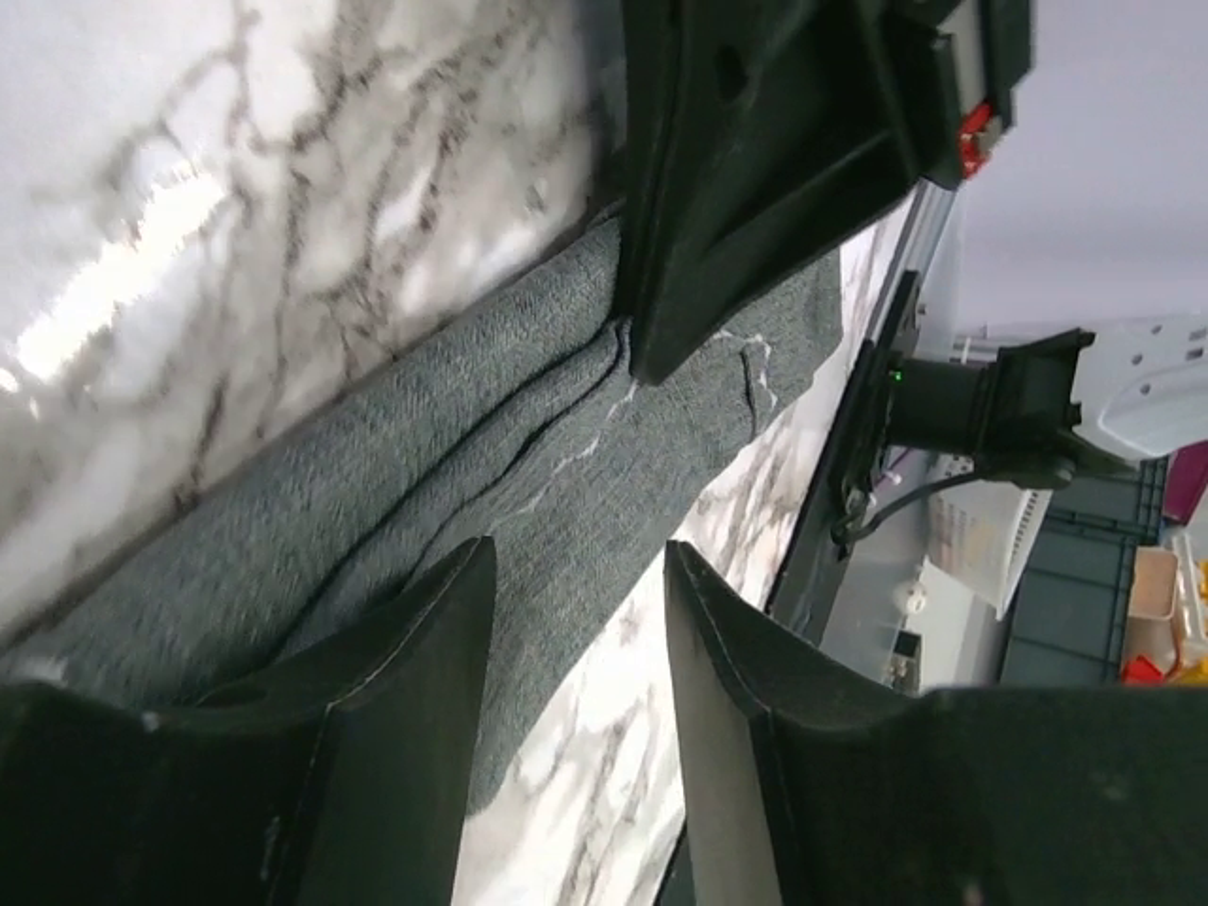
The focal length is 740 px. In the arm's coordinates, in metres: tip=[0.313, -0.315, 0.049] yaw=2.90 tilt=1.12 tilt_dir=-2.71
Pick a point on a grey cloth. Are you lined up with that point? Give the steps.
Grey cloth: pixel (514, 433)
Going straight down, the gripper lands at: (506, 537)
Gap right in the image: about 0.005 m
Gap up in the image: about 0.022 m
Image right, in the arm's axes = (cos(yaw), sin(yaw)) = (cos(2.90), sin(2.90)) = (-0.971, 0.239)
Image up, in the arm's axes = (-sin(yaw), cos(yaw)) = (-0.239, -0.971)
Move = gap right * image right + gap up * image up = 0.005 * (-0.971, 0.239) + 0.022 * (-0.239, -0.971) = (-0.010, -0.020) m
New position = tip + move = (0.313, -0.315) + (-0.010, -0.020) = (0.303, -0.335) m
Distance to move = sqrt((-0.010)^2 + (-0.020)^2) = 0.022 m
Lined up (within 0.02 m)? 0.022 >= 0.02, so no
